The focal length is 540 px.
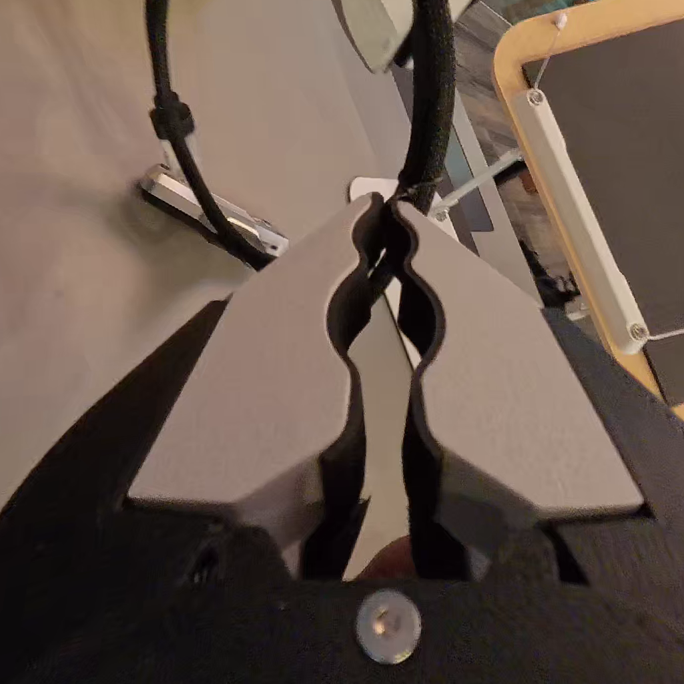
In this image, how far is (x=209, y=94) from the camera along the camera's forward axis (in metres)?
0.388

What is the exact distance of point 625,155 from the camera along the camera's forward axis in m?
0.390

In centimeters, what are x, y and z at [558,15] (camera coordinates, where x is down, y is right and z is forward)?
(-27.5, 18.1, 39.6)

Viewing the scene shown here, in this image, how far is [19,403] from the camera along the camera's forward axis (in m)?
0.258

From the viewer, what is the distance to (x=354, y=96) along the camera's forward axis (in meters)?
0.532

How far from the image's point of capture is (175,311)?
32.3 centimetres

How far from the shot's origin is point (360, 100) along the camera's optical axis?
539 millimetres

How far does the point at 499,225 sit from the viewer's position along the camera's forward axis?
2.304ft

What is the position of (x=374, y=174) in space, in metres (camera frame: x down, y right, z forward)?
(-0.172, 0.033, 0.517)

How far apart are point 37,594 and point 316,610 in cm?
3.0

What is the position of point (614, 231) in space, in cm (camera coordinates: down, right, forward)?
(-8.7, 20.8, 38.5)

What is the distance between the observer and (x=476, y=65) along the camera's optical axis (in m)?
2.913

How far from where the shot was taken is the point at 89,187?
0.304 m
